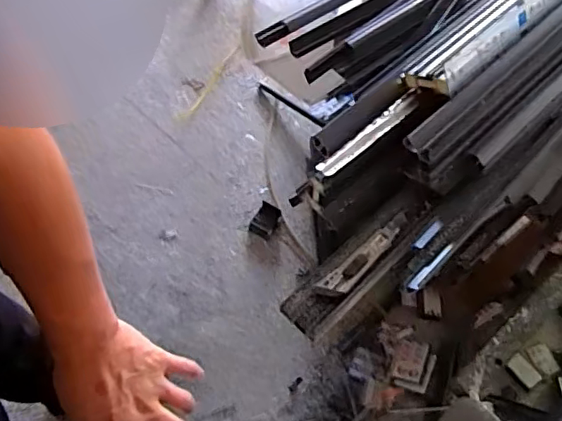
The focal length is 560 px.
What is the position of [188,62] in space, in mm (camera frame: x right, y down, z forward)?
(-318, -512, 1959)

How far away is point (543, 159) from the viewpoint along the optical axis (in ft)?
2.79

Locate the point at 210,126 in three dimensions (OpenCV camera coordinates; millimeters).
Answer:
(-225, -269, 1812)

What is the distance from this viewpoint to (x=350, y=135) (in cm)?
83.0

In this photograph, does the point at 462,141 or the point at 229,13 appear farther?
the point at 229,13

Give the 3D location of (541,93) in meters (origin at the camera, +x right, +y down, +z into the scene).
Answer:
(0.409, -0.184, 0.869)

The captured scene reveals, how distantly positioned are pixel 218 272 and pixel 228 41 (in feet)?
2.87

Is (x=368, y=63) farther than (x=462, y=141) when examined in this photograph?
Yes

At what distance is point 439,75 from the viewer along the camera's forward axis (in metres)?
0.80

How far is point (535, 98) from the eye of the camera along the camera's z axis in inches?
34.02

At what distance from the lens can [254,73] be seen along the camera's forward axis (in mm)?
1887

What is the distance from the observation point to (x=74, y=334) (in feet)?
1.61

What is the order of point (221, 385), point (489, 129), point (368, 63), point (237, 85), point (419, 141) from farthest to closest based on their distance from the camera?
point (237, 85), point (221, 385), point (368, 63), point (489, 129), point (419, 141)

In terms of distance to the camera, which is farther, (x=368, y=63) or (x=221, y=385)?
(x=221, y=385)

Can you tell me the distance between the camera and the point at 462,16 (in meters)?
0.94

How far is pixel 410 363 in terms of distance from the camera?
1376 mm

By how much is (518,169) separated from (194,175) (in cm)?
108.9

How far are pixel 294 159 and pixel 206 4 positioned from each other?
774 mm

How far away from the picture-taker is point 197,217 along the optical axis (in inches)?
64.52

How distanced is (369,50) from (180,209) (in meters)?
0.83

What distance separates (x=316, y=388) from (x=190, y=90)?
41.34 inches

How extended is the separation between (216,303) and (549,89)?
3.251 feet

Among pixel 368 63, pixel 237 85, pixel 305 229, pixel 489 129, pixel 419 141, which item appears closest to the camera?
pixel 419 141
